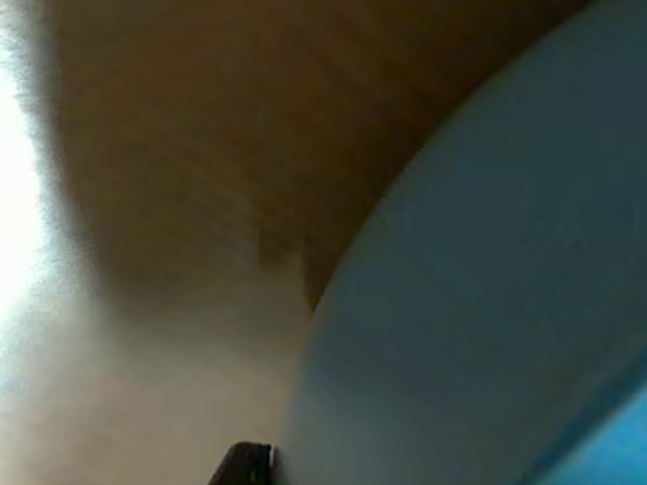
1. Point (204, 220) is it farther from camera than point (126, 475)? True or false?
false
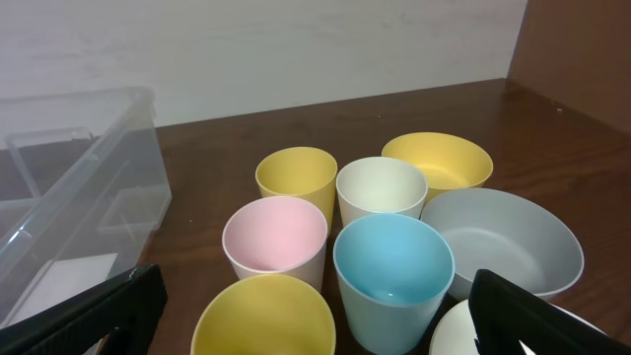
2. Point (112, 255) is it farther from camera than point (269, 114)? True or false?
false
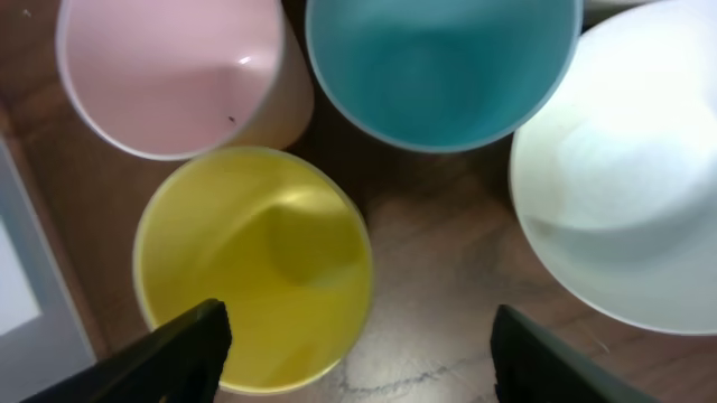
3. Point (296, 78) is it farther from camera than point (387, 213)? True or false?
false
